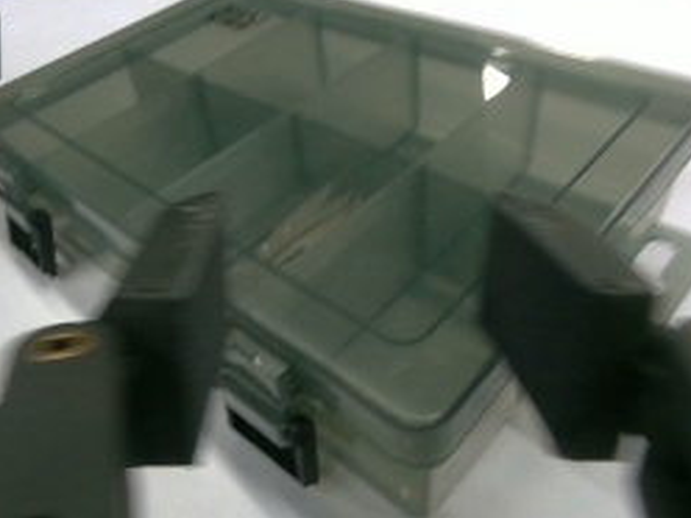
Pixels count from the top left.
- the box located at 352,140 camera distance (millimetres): 172
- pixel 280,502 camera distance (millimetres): 140
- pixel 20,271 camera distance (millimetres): 206
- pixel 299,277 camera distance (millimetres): 139
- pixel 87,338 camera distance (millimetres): 69
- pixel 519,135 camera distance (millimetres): 201
